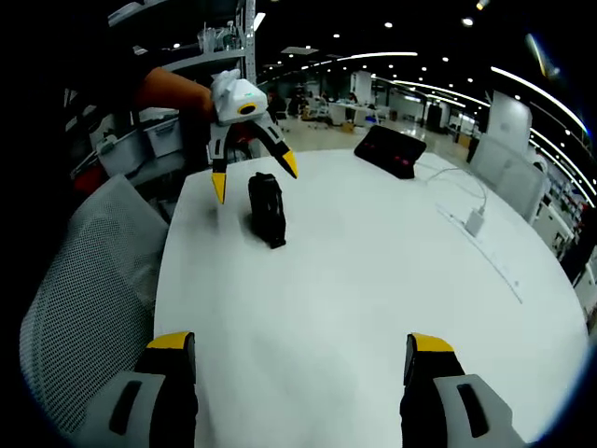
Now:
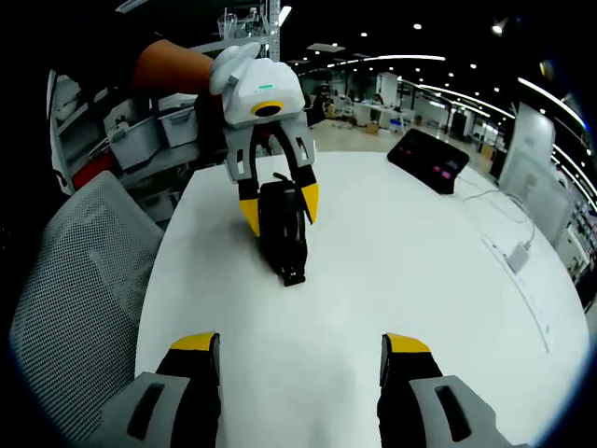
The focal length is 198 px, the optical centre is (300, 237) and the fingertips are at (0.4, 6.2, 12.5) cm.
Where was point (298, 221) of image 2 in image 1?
[278, 201]
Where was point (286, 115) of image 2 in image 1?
[259, 114]
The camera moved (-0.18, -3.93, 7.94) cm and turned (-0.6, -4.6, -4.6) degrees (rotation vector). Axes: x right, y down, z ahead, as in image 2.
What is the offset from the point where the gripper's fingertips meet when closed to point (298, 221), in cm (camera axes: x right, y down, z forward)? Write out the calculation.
In image 1: (278, 201)
Lens distortion: small
With the camera's turn undone = (278, 201) rotated by (0.6, 4.6, 4.6) degrees = (297, 198)
Parallax in y = 198 − 221 = -23 px
Pixels from centre = 198 − 237 = -39 px
Depth = (focal length × move down − pixels from centre × move ahead) ÷ parallax = (198 × (-3.93) − (-39) × 7.94) ÷ (-23) = (-778.14 − (-309.66)) ÷ (-23) = -468.48 ÷ (-23) = 20.4 cm
Right of the camera = (x − centre x) × depth ÷ focal length = (298 − 300) × 20.4 ÷ 198 = -0.2 cm
Down from the camera = (y − centre y) × depth ÷ focal length = (221 − 237) × 20.4 ÷ 198 = -1.6 cm
Offset = (right, down, depth) − fingertips = (-0.2, -1.6, 20.4) − (0.4, 6.2, 12.5) = (-0.6, -7.8, 7.9) cm
Between the fingers? no
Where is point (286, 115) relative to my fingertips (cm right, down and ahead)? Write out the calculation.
In image 1: (259, 114)
Lens distortion: too large to triangulate
Depth ≈ 17.2 cm
Right of the camera ≈ -1.4 cm
Down from the camera ≈ -12.3 cm
Offset = (right, down, depth) − fingertips = (-1.4, -12.3, 17.2) − (0.4, 6.2, 12.5) = (-1.8, -18.5, 4.7) cm
Between the fingers? no
